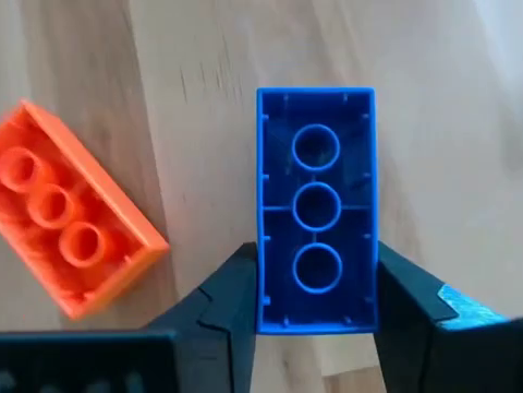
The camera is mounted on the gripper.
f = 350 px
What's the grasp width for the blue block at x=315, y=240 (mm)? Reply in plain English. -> The blue block at x=315, y=240 measures 31 mm across.
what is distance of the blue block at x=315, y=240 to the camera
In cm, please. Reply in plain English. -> The blue block at x=315, y=240 lies at roughly 9.3 cm from the camera.
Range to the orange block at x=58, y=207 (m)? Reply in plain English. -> The orange block at x=58, y=207 has a depth from the camera of 0.113 m.
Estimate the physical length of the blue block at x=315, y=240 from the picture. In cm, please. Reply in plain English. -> Measured along its longest side, the blue block at x=315, y=240 is about 6.3 cm.
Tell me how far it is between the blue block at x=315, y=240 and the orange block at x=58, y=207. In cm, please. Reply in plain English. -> A straight line from the blue block at x=315, y=240 to the orange block at x=58, y=207 would be 8.3 cm long.
